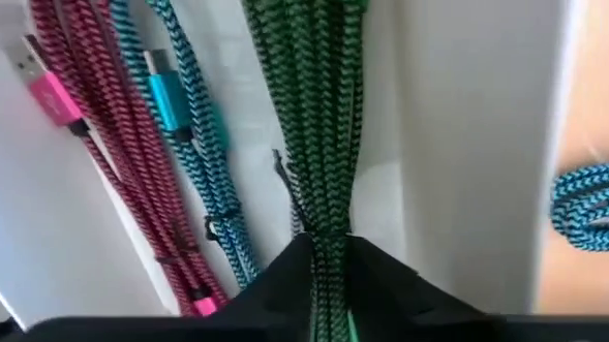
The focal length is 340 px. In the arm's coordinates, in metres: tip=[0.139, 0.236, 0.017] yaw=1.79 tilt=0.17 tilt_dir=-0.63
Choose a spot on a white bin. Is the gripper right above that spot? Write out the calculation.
White bin: at (467, 134)
Spot straight below the gripper: (332, 244)
Offset right in the image: about 0.046 m
Offset up in the image: about 0.029 m
Image right, in the arm's axes = (cos(yaw), sin(yaw)) = (cos(1.79), sin(1.79)) = (-0.217, 0.976)
Image up, in the arm's axes = (-sin(yaw), cos(yaw)) = (-0.976, -0.217)
Move = offset right * image right + offset up * image up = 0.046 * (-0.217, 0.976) + 0.029 * (-0.976, -0.217) = (-0.038, 0.039) m
Target = tip + move = (0.139, 0.236) + (-0.038, 0.039) = (0.101, 0.275) m
Length of the move = sqrt((-0.038)^2 + 0.039^2) = 0.054 m
Lined up (within 0.02 m)? 0.054 >= 0.02, so no
